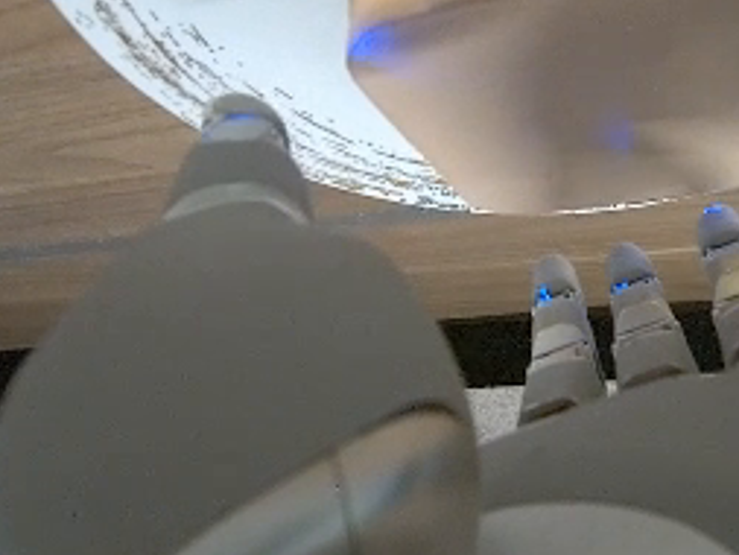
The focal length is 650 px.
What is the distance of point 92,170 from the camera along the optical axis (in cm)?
31.2

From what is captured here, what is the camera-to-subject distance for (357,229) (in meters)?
0.369

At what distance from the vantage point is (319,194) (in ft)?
1.066

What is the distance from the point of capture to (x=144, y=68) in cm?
20.3

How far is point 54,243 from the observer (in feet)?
1.375

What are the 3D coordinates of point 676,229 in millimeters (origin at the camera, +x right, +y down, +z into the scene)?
(173, -25, 339)

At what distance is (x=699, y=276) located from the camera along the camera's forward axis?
1.361 feet

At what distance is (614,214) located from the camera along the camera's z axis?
12.78 inches

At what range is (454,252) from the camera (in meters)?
0.398

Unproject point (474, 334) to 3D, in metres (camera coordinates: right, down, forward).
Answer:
(0.095, 0.044, 0.564)

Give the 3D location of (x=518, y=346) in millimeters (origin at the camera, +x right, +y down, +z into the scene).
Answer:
(127, 52, 536)

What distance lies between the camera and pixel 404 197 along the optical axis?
0.910 ft
